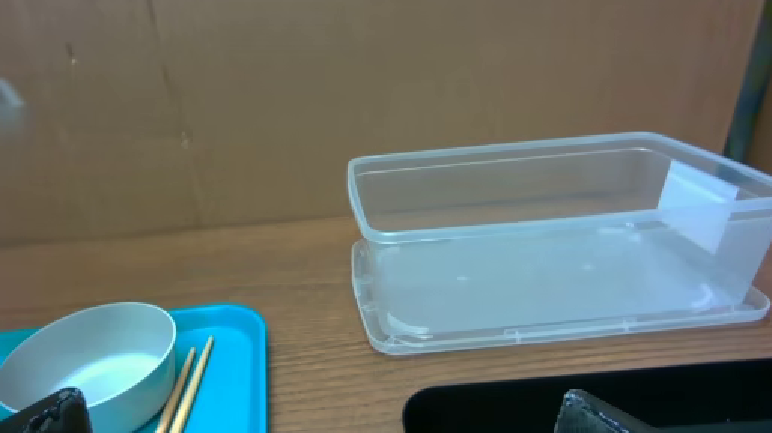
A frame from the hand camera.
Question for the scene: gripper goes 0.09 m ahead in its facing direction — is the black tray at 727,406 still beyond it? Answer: yes
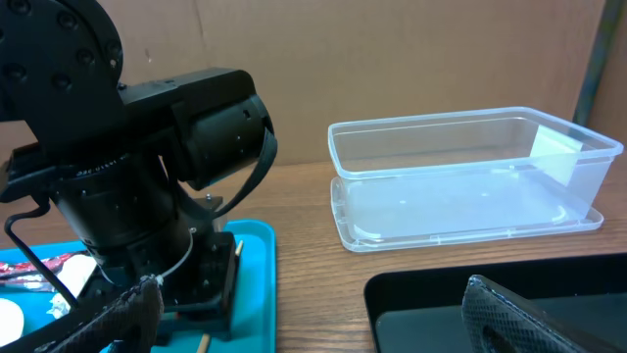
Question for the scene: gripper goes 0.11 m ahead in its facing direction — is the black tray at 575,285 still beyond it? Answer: yes
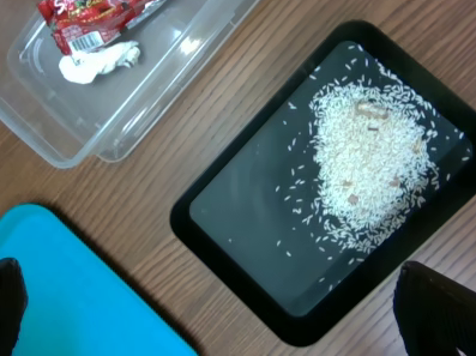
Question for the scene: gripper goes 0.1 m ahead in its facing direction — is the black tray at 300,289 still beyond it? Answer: yes
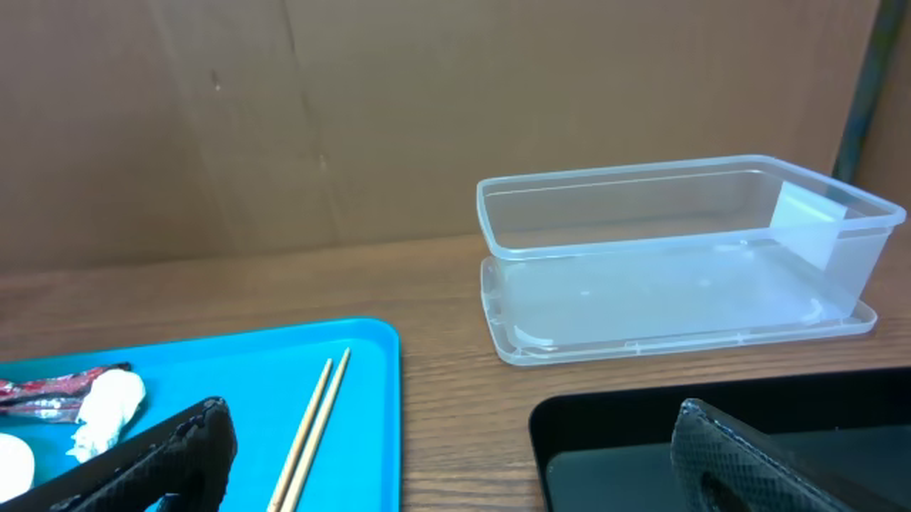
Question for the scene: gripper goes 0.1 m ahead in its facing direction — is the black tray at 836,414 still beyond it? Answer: yes
